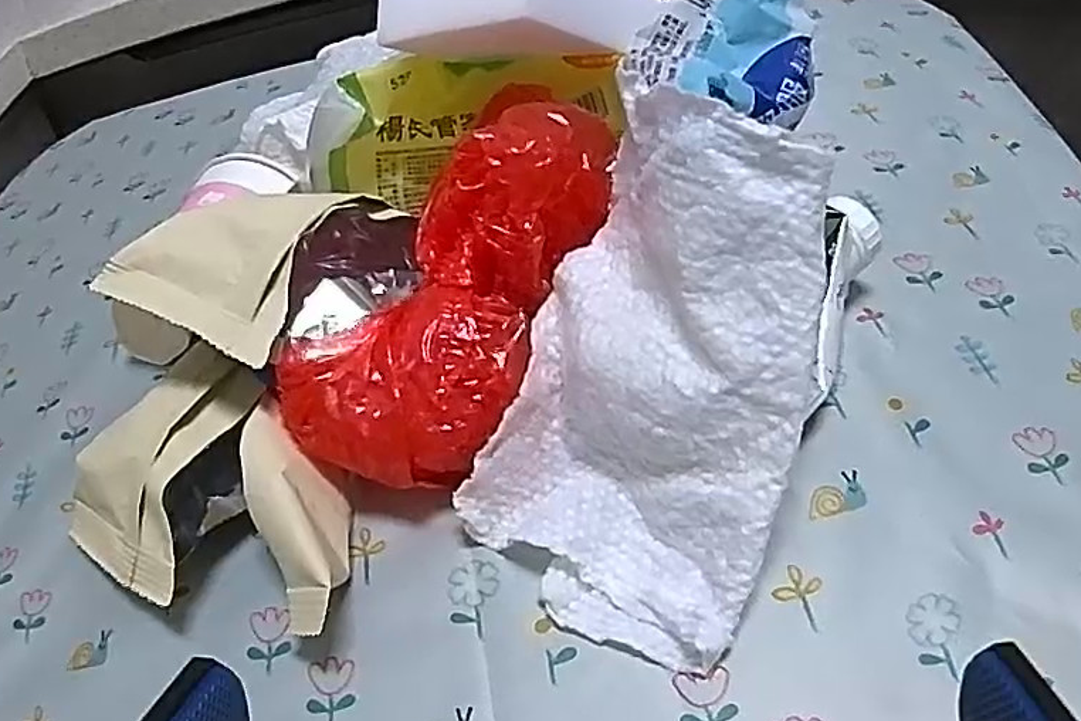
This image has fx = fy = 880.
Q: If the blue-white packet at (731, 39) were pushed sideways toward the image's middle, would it go left or right?
A: Left
Q: If one sentence says the blue-white packet at (731, 39) is not left of centre and another says the blue-white packet at (731, 39) is not right of centre, which sentence is wrong, the first or the second?
A: The second
